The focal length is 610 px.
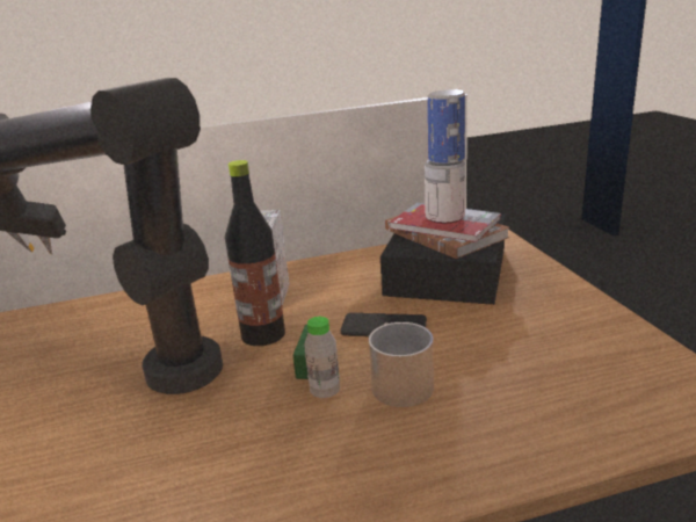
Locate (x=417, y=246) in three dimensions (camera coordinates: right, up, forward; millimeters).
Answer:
(129, 27, 1132)

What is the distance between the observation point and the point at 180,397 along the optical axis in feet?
2.93

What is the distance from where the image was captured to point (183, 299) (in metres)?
0.88

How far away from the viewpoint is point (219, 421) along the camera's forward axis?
0.84 meters

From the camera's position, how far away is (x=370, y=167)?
1.50 m

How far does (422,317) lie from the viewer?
3.412 ft

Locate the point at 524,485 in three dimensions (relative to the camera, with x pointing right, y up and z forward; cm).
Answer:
(20.2, -25.5, 69.5)

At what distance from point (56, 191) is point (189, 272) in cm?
64.4

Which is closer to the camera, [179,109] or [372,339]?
[179,109]

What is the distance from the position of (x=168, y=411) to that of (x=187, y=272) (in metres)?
0.20

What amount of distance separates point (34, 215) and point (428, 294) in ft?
2.27

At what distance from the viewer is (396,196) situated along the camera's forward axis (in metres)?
1.55

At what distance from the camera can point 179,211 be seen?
824mm

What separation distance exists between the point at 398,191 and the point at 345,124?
0.23 metres

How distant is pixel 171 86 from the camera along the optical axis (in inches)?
29.76

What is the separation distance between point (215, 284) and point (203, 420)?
1.427 ft

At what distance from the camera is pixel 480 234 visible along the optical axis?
1.10 meters

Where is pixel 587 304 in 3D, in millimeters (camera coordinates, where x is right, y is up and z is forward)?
(415, -75, 1057)

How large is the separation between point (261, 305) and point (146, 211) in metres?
0.26
